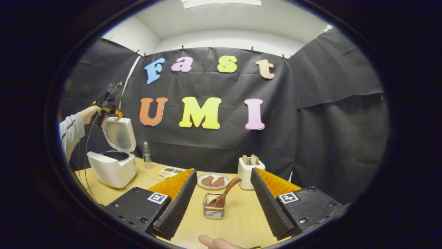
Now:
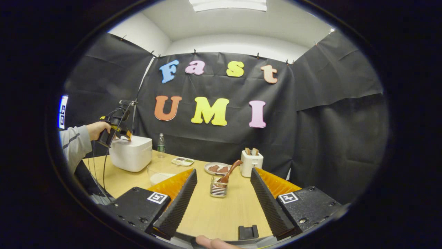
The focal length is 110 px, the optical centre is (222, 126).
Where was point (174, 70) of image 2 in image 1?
[159, 69]
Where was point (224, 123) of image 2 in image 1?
[217, 126]
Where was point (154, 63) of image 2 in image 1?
[139, 63]
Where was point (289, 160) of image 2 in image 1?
[291, 163]
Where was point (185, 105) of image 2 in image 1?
[171, 108]
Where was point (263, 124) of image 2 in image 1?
[261, 126]
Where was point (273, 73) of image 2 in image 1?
[270, 68]
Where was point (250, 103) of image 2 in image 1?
[245, 102]
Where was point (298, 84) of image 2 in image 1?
[297, 80]
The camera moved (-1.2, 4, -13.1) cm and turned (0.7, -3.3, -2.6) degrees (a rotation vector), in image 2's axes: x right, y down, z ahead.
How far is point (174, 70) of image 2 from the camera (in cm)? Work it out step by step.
Same point in image 1: (159, 69)
Lens distortion: too large to triangulate
Depth: about 108.1 cm
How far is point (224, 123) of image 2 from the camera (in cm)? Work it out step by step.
Same point in image 1: (217, 126)
Lens distortion: small
Corrected for the turn = (217, 126) rotated by (-0.7, 3.3, 2.6) degrees = (223, 127)
Disparity in y = 127 - 123 = 4 px, too small to triangulate
Depth: about 102.8 cm
